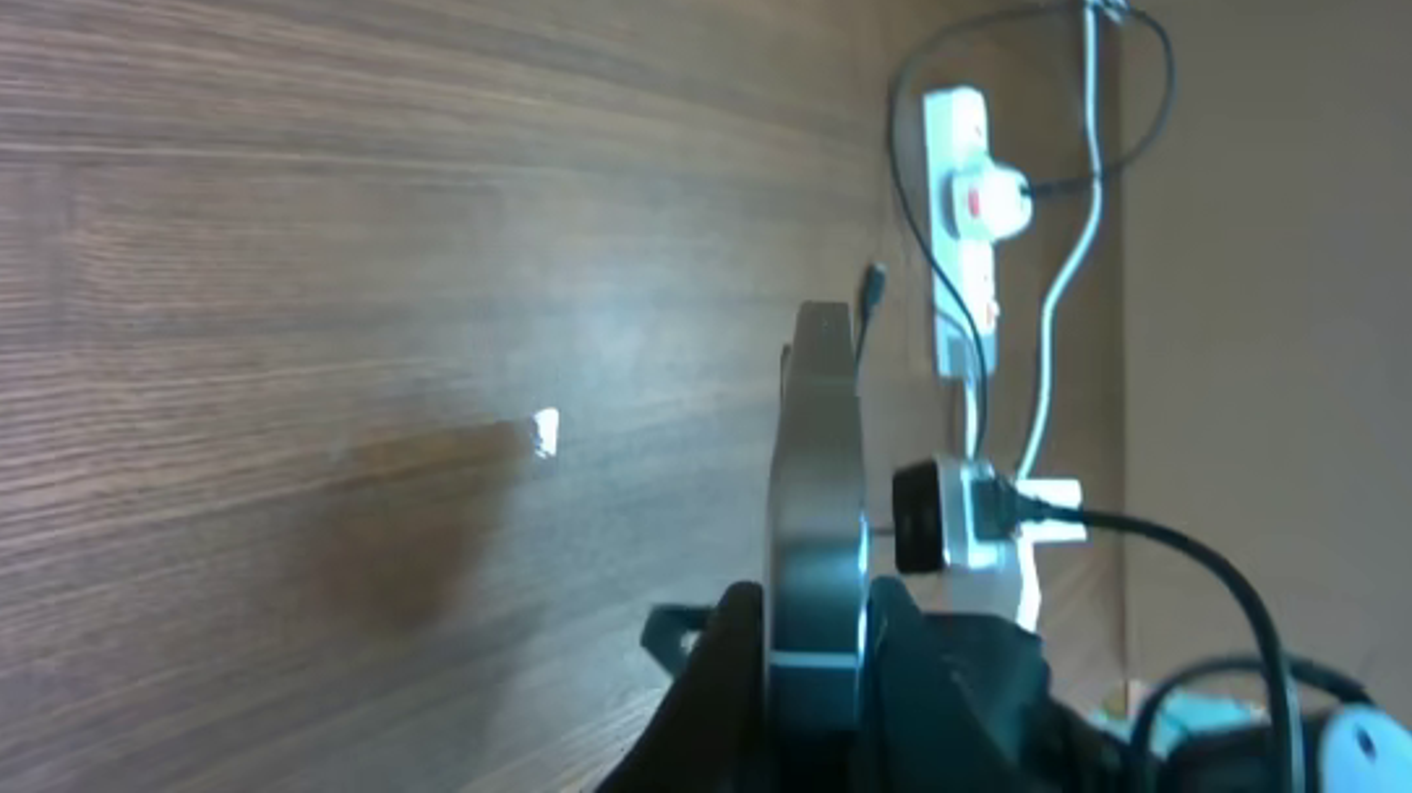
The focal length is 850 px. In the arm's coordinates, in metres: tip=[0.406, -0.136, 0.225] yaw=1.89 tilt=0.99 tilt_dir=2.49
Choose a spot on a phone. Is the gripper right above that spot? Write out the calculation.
Phone: at (818, 468)
Where the gripper would land: (161, 453)
Offset right in the picture: about -0.014 m (measured in the arm's xy plane; from this camera angle, the point appears right of the landing spot)
Offset up in the picture: about 0.021 m
Picture right, in the arm's axes = (cos(yaw), sin(yaw)) = (cos(1.89), sin(1.89)) = (-0.314, 0.949)
Picture up, in the arm's axes = (-sin(yaw), cos(yaw)) = (-0.949, -0.314)
Move = offset right * picture right + offset up * picture up = -0.014 * (-0.314, 0.949) + 0.021 * (-0.949, -0.314) = (-0.016, -0.020) m
Goal = tip + move = (0.406, -0.136) + (-0.016, -0.020) = (0.390, -0.156) m
Length of the move = sqrt((-0.016)^2 + (-0.020)^2) = 0.026 m
Lined up (within 0.02 m)? 0.026 >= 0.02, so no
